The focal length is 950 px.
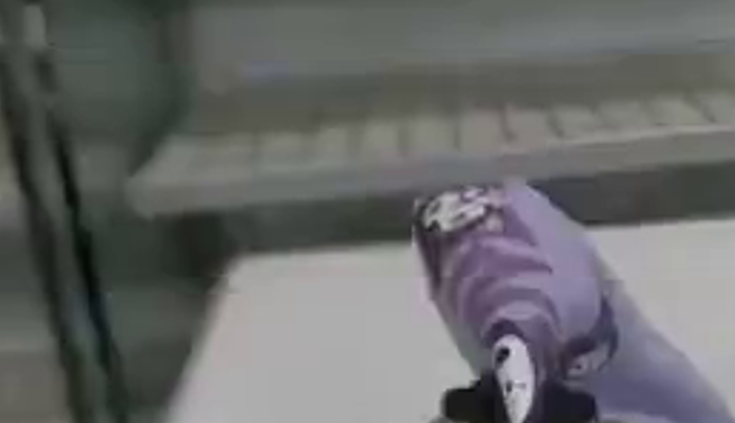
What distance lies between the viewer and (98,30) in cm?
104.3

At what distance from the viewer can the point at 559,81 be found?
4.093ft

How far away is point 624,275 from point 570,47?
820mm

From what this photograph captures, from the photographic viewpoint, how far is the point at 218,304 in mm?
623

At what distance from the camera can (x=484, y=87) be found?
1251 millimetres

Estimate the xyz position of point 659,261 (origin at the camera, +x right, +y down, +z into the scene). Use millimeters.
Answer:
(193, 33, 608)

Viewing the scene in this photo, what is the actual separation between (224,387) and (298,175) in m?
0.523

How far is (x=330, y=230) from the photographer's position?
4.628 feet

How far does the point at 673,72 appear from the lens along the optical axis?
4.064 ft

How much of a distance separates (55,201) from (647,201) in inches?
33.45

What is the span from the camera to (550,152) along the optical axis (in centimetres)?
102.2

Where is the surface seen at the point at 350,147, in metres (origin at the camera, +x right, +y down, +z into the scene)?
(-0.017, -0.075, 1.098)

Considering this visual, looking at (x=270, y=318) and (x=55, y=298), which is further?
(x=55, y=298)

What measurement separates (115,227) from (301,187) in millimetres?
202

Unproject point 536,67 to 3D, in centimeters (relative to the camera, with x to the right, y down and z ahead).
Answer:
(24.0, -20.4, 131.0)

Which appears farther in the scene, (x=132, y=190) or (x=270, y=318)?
(x=132, y=190)

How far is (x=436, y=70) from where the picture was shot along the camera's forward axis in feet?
4.398

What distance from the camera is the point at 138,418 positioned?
106.9 cm

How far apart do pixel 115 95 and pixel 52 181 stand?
18.9 centimetres

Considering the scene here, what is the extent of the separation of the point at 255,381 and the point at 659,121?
2.309ft
